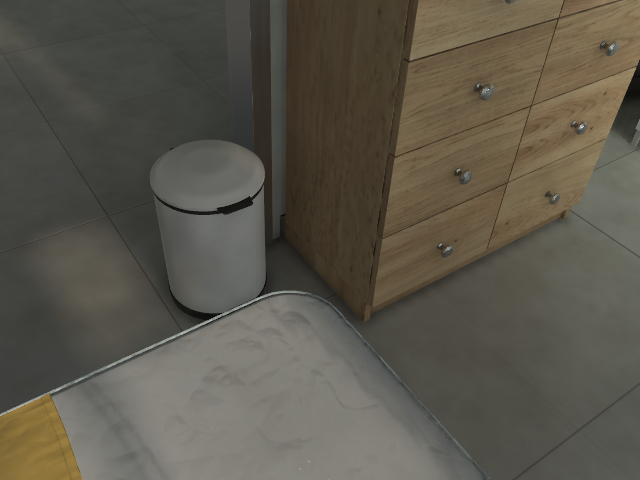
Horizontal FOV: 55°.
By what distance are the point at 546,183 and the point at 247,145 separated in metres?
0.780

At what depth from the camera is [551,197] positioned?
1.606 metres

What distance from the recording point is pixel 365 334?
1482mm

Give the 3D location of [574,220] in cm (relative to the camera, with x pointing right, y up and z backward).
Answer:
(76.9, 5.9, -184.3)

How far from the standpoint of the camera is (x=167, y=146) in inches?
80.31

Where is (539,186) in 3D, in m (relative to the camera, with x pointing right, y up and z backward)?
(0.568, 0.139, -1.580)

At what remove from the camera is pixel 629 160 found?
82.60 inches

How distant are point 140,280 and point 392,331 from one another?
0.660 metres

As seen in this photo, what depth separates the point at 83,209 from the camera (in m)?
1.782

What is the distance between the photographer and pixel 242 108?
143.5 centimetres

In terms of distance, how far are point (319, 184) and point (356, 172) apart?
0.574 feet

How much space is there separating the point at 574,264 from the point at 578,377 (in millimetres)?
394

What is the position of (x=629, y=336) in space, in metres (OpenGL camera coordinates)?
(0.768, -0.239, -1.514)

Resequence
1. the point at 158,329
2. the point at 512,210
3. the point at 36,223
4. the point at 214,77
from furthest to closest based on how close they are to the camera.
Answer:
1. the point at 214,77
2. the point at 36,223
3. the point at 512,210
4. the point at 158,329

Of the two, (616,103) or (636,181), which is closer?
(616,103)

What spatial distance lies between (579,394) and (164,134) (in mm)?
1506

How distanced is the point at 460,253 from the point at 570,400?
424mm

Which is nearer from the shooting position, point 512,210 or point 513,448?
point 513,448

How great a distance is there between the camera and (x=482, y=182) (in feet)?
4.600

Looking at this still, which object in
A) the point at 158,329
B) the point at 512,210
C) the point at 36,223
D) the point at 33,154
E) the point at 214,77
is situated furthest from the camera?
the point at 214,77

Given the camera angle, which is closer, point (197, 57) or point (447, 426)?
point (447, 426)

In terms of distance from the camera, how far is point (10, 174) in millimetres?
1890

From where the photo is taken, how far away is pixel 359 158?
4.138 ft
